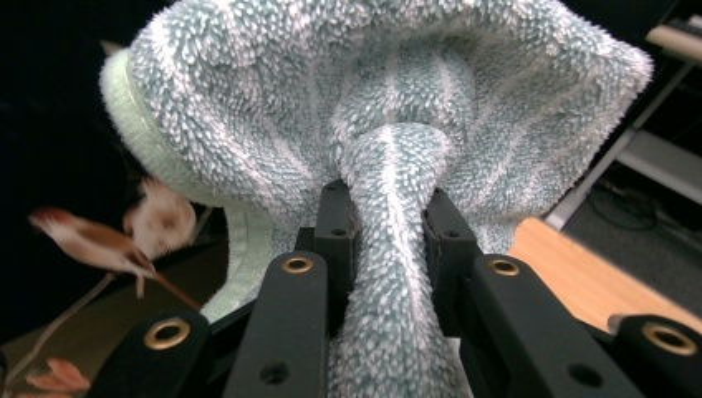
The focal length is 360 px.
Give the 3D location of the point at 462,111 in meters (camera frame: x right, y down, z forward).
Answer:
(0.032, -0.025, 0.100)

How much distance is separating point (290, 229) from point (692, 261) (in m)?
1.883

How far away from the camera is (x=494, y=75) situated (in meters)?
0.097

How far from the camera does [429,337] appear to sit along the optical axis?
7.5 centimetres

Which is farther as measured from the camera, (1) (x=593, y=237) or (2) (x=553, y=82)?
(1) (x=593, y=237)

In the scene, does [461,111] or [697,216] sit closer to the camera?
[461,111]

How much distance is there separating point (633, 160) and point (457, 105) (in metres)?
1.615

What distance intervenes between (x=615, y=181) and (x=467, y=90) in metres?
1.921

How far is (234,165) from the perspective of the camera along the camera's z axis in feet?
0.300

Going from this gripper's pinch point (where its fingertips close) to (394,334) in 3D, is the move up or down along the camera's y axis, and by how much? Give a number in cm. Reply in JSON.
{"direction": "down", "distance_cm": 1.9}

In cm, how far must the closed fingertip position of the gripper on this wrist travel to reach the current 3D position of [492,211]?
3.7

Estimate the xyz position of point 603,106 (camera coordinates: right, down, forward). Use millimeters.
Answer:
(68, -25, 95)

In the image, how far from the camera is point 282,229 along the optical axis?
0.105 metres

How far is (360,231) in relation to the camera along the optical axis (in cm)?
8.9

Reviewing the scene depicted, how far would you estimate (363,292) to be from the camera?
79 mm

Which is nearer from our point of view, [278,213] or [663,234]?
[278,213]

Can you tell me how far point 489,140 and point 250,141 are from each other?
6.9 centimetres

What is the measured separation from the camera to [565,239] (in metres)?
0.420

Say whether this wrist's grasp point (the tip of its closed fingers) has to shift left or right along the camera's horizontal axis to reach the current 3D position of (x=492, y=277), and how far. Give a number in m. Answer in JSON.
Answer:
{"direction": "right", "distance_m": 0.019}

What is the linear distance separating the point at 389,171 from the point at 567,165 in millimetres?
56

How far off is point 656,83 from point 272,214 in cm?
164.6

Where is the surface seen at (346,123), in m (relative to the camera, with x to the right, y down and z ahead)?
(-0.001, -0.021, 0.100)

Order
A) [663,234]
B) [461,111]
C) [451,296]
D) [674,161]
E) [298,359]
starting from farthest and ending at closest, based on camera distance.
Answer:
[663,234] → [674,161] → [461,111] → [451,296] → [298,359]

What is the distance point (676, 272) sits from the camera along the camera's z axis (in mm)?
1324

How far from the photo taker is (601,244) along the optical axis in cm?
135.6

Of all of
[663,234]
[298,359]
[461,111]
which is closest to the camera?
[298,359]

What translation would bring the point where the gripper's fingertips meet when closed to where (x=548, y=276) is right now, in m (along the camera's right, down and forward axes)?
(0.199, 0.071, 0.260)
